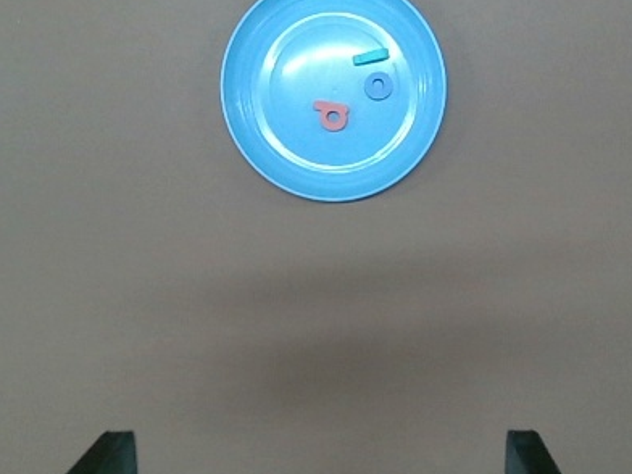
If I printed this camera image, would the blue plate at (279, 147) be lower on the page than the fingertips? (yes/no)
No
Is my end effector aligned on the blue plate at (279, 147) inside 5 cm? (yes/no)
No
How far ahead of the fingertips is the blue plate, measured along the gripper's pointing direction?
41.3 cm
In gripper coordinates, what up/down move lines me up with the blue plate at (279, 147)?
Up 8.2 cm
